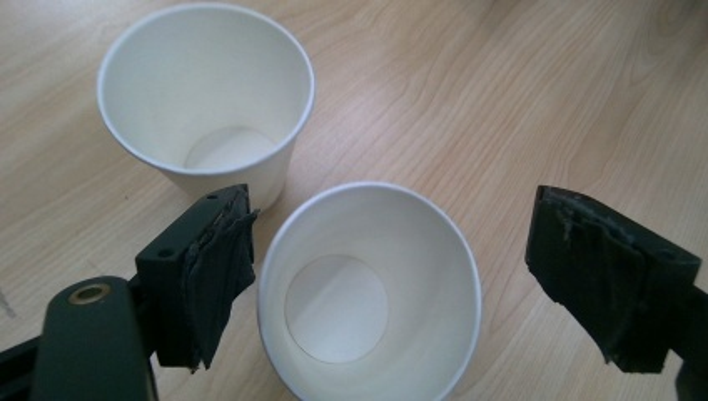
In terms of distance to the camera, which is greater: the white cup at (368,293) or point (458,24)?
point (458,24)

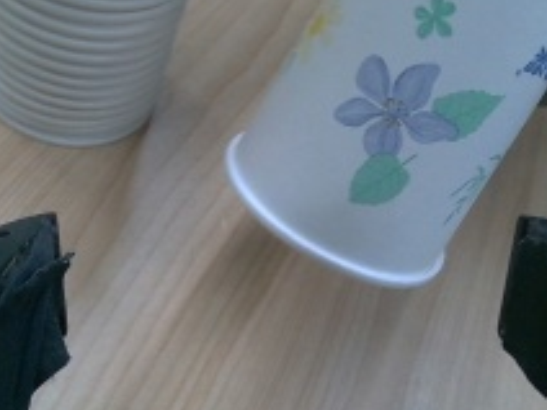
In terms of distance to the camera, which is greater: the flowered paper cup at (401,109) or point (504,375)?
point (504,375)

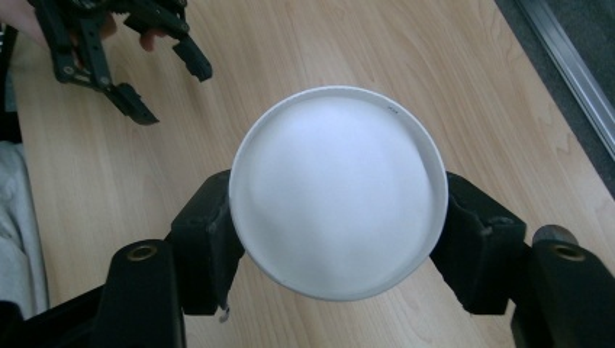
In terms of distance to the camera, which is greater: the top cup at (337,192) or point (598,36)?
point (598,36)

